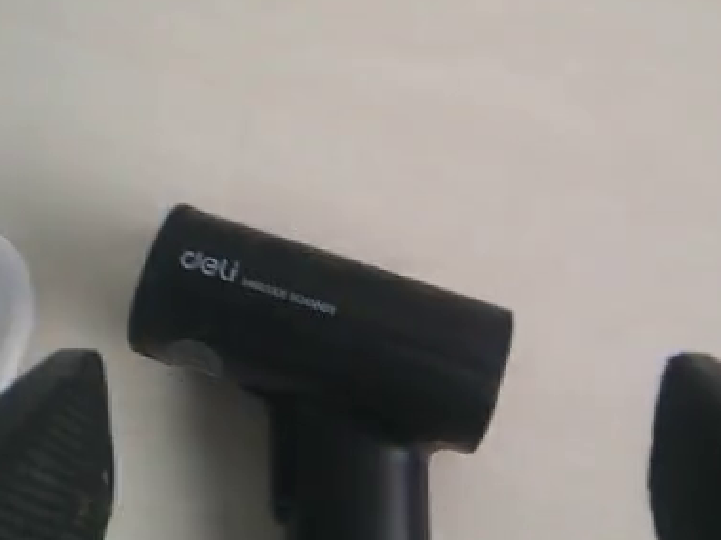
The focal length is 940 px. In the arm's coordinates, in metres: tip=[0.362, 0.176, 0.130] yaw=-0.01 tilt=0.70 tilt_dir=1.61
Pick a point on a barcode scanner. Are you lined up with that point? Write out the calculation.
Barcode scanner: pixel (375, 367)
Where the gripper would land if it went straight down: (383, 453)
Error right in the picture ≈ -0.002 m
Error up in the picture ≈ 0.018 m
Picture right, in the arm's axes = (cos(yaw), sin(yaw)) = (cos(-0.01), sin(-0.01)) = (1.000, -0.010)
Picture up, in the arm's axes = (-sin(yaw), cos(yaw)) = (0.010, 1.000)
Move = error right × picture right + error up × picture up = -0.002 × (1.000, -0.010) + 0.018 × (0.010, 1.000) = (-0.002, 0.018) m
New position = tip + move = (0.362, 0.176) + (-0.002, 0.018) = (0.360, 0.194) m
Distance to move = √((-0.002)² + 0.018²) = 0.018 m
Lined up (within 0.02 m)? 0.018 < 0.02, so yes
